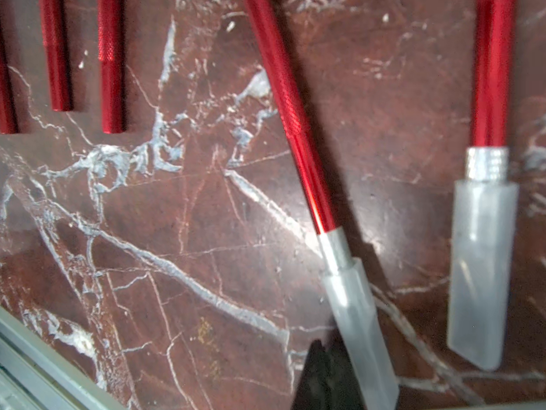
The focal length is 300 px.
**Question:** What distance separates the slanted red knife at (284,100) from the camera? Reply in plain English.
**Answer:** The slanted red knife at (284,100) sits about 9 centimetres away.

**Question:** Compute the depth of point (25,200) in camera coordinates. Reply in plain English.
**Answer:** Roughly 21 centimetres from the viewpoint.

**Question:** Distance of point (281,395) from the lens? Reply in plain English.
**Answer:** Approximately 12 centimetres.

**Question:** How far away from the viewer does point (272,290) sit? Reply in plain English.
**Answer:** Approximately 11 centimetres.

